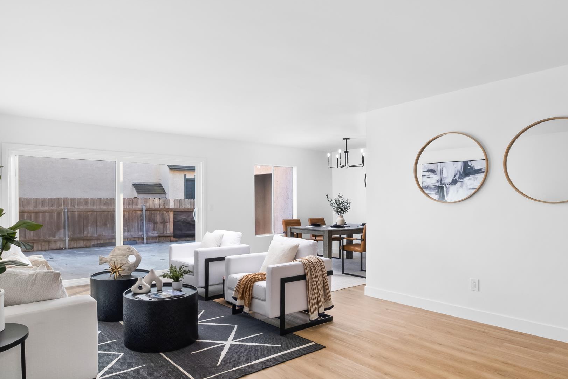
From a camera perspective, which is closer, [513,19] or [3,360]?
[3,360]

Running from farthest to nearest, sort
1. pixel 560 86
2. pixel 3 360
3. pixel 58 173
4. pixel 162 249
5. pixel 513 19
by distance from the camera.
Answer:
pixel 162 249, pixel 58 173, pixel 560 86, pixel 513 19, pixel 3 360

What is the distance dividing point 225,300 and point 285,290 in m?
1.18

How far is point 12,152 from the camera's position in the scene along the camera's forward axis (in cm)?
489

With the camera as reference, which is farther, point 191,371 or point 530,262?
point 530,262

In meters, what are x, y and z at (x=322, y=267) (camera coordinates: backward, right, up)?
(-4.00, 0.38, -0.81)

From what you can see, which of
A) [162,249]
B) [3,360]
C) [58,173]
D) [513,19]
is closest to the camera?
[3,360]

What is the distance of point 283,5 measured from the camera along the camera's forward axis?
238 cm

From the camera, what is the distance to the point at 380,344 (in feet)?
11.4

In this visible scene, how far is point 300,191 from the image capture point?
8627 mm

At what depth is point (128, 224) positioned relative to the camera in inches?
236

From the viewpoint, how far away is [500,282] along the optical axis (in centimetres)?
403

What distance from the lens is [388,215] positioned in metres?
4.96

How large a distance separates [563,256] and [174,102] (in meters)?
4.16

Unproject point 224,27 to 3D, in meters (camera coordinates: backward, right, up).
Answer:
(-2.63, -0.41, 1.09)

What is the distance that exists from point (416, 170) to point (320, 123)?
177 cm

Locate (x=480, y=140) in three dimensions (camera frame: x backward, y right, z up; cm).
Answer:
(-420, 198, 49)

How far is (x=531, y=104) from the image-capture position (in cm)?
387

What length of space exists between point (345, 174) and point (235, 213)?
120 inches

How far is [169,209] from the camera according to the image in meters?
6.51

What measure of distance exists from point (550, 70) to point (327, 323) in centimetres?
312

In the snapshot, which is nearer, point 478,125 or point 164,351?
point 164,351

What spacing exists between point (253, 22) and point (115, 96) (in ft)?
7.53
